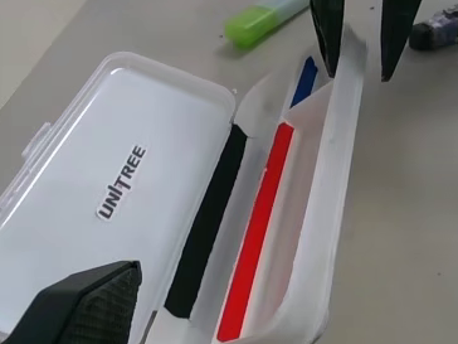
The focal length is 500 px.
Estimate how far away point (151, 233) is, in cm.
23.3
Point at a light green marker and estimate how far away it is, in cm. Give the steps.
Pixel: (271, 10)
Edge pixels: (264, 0), (279, 26)
Size in the image = sqrt((279 - 264)^2 + (26 - 0)^2) = 30 px
Actual size: about 2.4 cm
Distance = focal length * actual size / size in the image = 500 * 2.4 / 30 = 40.0 cm
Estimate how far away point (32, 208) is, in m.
0.220
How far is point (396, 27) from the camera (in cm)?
23.6
